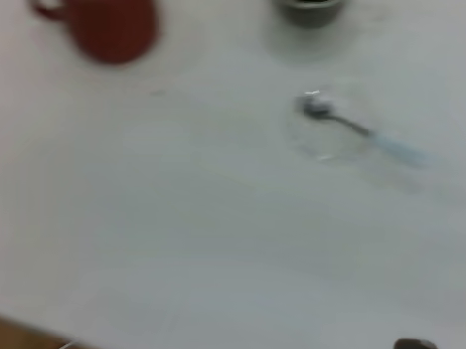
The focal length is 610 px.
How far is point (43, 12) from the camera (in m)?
0.61
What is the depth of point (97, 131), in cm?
56.6
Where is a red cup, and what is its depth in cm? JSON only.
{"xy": [107, 10], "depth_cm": 54.0}
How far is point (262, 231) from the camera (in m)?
0.52
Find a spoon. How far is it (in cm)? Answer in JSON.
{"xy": [317, 108], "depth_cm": 57.6}
